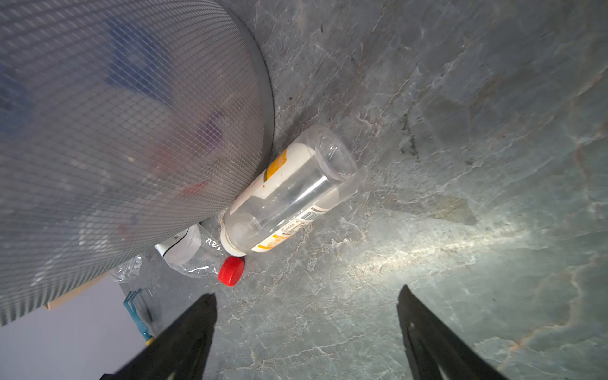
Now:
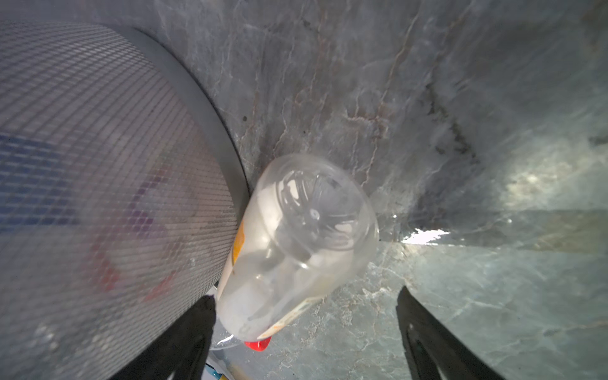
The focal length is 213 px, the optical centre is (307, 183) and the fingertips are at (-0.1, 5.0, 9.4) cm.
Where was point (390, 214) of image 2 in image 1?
[366, 185]
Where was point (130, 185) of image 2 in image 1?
[210, 105]
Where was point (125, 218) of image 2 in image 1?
[201, 123]
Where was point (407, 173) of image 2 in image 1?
[382, 160]
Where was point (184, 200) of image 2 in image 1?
[238, 133]
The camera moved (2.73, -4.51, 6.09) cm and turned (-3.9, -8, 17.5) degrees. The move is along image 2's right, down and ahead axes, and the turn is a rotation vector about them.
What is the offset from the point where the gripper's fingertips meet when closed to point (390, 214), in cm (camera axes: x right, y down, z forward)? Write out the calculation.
Same point in image 1: (366, 185)
Lens distortion: small
With the camera's turn undone = (366, 185) rotated by (3.9, 8, -17.5) degrees = (395, 147)
Disparity in y = 147 − 214 = -67 px
Pixels from centre = 147 − 183 = -36 px
Depth = (focal length × move down − pixels from centre × move ahead) / disparity = (213 × (-4.51) − (-36) × 6.09) / (-67) = (-960.63 − (-219.24)) / (-67) = -741.39 / (-67) = 11.1 cm
Right of the camera = (x − centre x) × depth / focal length = (390 − 307) × 11.1 / 213 = 4.3 cm
Down from the camera = (y − centre y) × depth / focal length = (214 − 183) × 11.1 / 213 = 1.6 cm
From the fingertips = (right, down, depth) − fingertips = (4.3, 1.6, 11.1) − (-0.1, 5.0, 9.4) = (4.4, -3.4, 1.7) cm
Would the fingertips close on that exact spot? no
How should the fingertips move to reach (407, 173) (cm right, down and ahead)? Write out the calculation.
Same point in image 1: (382, 160)
Lens distortion: small
With the camera's turn undone = (382, 160) rotated by (3.9, 8, -17.5) degrees = (404, 116)
Disparity in y = 116 − 173 = -57 px
Pixels from centre = 116 − 183 = -67 px
Depth = (focal length × move down − pixels from centre × move ahead) / disparity = (213 × (-4.51) − (-67) × 6.09) / (-57) = (-960.63 − (-408.03)) / (-57) = -552.6 / (-57) = 9.7 cm
Right of the camera = (x − centre x) × depth / focal length = (407 − 307) × 9.7 / 213 = 4.6 cm
Down from the camera = (y − centre y) × depth / focal length = (173 − 183) × 9.7 / 213 = -0.5 cm
From the fingertips = (right, down, depth) − fingertips = (4.6, -0.5, 9.7) − (-0.1, 5.0, 9.4) = (4.7, -5.5, 0.3) cm
Would the fingertips close on that exact spot? no
